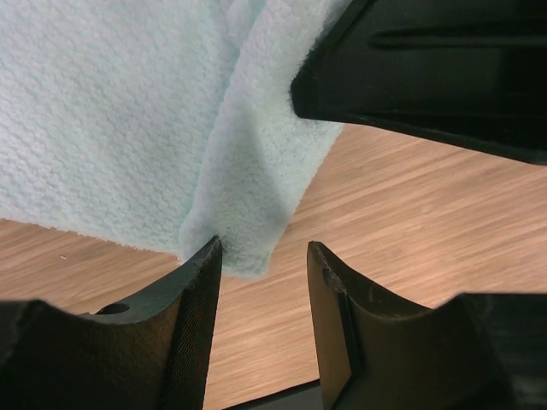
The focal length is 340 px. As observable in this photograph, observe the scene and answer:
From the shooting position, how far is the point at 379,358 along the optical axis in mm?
58

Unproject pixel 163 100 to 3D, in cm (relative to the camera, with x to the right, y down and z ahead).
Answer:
(-4.4, -4.2, 13.2)

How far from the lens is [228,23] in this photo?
0.120 m

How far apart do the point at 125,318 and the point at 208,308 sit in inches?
1.90

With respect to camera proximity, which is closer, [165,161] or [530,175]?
[165,161]

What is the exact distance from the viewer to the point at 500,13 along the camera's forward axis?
71 millimetres

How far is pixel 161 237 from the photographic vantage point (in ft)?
0.520

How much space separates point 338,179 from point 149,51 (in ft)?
0.315

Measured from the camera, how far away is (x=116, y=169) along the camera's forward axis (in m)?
0.141

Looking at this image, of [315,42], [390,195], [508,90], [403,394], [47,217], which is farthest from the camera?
[390,195]

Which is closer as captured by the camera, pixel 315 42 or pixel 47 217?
pixel 315 42

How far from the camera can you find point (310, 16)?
0.112 meters

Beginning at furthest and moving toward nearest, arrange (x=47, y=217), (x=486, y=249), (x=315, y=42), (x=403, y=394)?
(x=486, y=249)
(x=47, y=217)
(x=315, y=42)
(x=403, y=394)

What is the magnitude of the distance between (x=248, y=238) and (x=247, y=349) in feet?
0.304

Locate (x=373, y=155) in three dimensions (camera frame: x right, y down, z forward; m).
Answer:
(0.047, -0.024, 0.157)

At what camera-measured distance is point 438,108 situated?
88 mm

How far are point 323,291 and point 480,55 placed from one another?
0.074 meters

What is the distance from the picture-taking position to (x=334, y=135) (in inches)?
5.58

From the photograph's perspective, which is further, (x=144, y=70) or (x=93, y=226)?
(x=93, y=226)

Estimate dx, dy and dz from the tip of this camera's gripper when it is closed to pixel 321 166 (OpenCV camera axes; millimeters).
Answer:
(25, -37, 7)

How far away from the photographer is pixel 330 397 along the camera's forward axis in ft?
0.309

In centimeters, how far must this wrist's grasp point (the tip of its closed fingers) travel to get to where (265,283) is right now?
4.5

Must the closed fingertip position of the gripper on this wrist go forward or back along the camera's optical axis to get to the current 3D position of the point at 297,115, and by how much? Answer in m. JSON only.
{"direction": "back", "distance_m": 0.026}

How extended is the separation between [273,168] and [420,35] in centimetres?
7.4

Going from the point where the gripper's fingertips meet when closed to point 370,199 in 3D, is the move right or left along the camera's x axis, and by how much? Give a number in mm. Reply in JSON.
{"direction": "right", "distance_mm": 52}

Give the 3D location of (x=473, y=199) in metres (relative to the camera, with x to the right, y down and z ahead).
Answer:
(0.105, -0.004, 0.175)

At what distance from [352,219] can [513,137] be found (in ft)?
0.330
